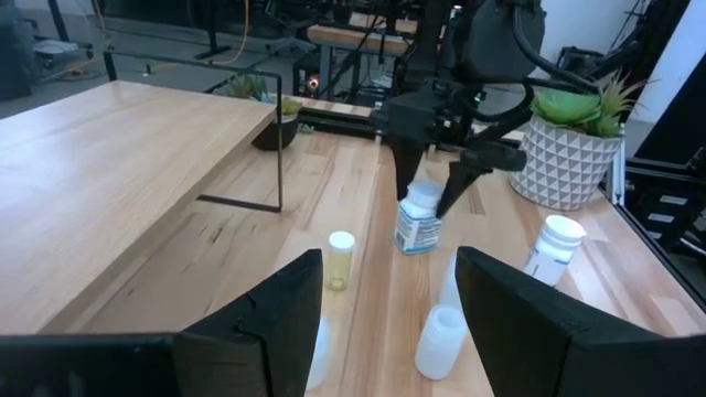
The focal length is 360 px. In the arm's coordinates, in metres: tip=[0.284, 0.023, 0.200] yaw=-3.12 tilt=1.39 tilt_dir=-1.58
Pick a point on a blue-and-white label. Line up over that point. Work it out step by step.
Blue-and-white label: pixel (419, 222)
Going straight down, the gripper lands: below the image
Gap right in the image ≈ 0.082 m
Gap up in the image ≈ 0.260 m
Image right, in the arm's axes = (cos(yaw), sin(yaw)) = (cos(-3.12), sin(-3.12)) = (-1.000, -0.022)
Image up, in the arm's axes = (-sin(yaw), cos(yaw)) = (0.022, -1.000)
Move = gap right × image right + gap up × image up = 0.082 × (-1.000, -0.022) + 0.260 × (0.022, -1.000) = (-0.076, -0.262) m
Target = tip + move = (0.284, 0.023) + (-0.076, -0.262) = (0.208, -0.239) m
Distance to move = √((-0.076)² + (-0.262)²) = 0.273 m
Lined up before the move (within 0.02 m)? 0.273 ≥ 0.02, so no
